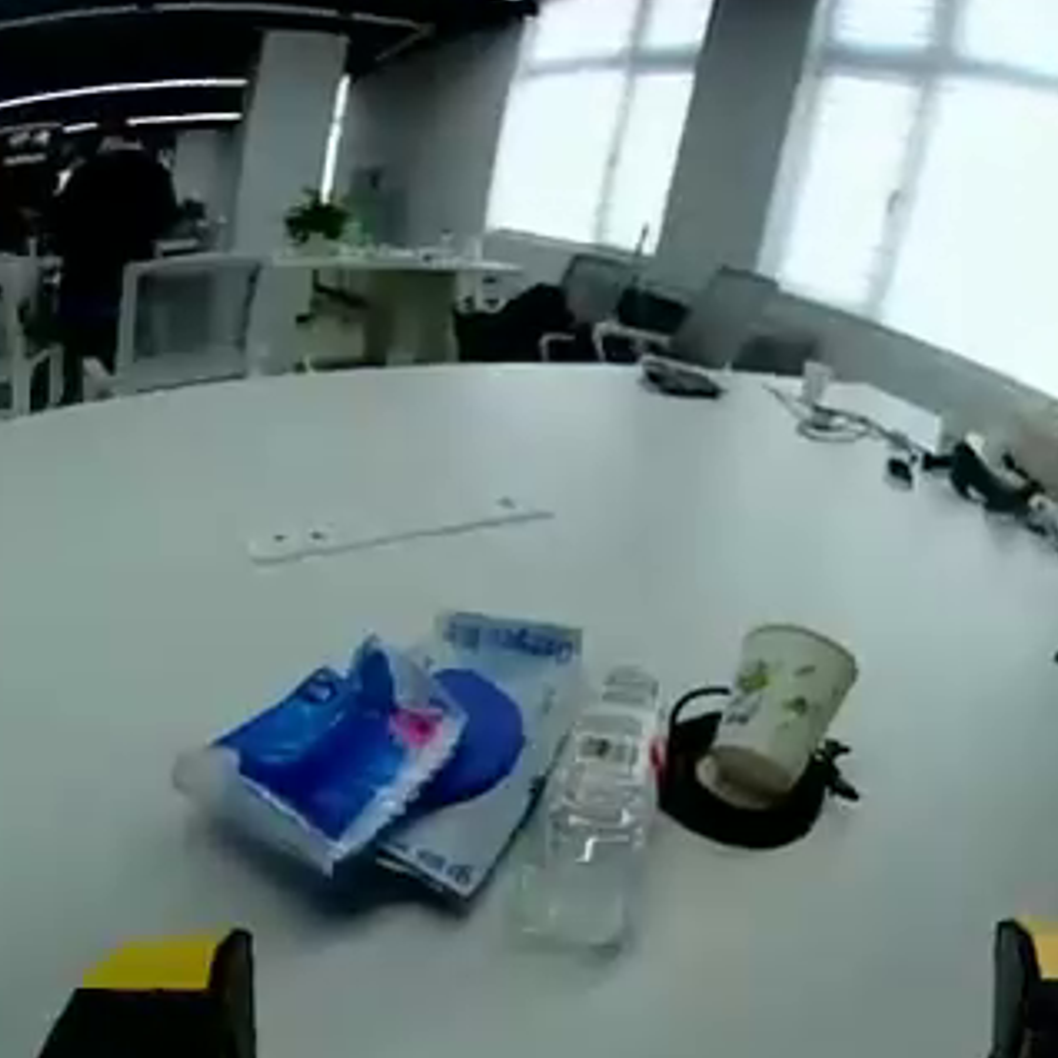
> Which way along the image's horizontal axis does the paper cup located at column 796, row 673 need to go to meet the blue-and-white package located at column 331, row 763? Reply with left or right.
Left
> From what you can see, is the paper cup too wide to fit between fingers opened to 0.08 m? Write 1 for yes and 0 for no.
0
